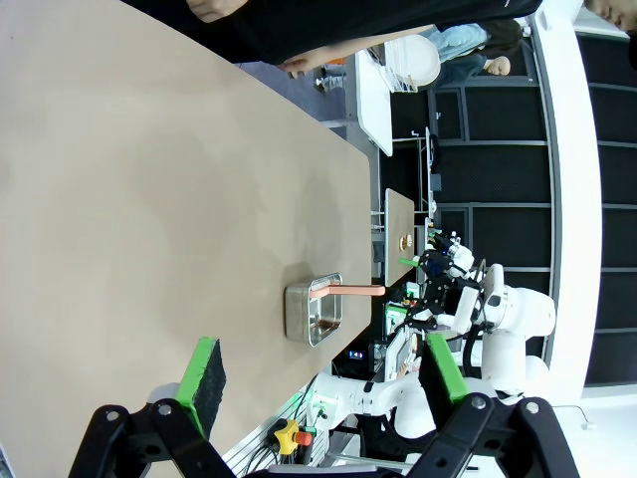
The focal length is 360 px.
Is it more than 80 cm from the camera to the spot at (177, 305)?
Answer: nope
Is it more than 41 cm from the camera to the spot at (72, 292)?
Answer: nope
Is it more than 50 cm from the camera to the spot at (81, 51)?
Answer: nope
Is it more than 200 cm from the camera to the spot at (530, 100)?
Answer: yep
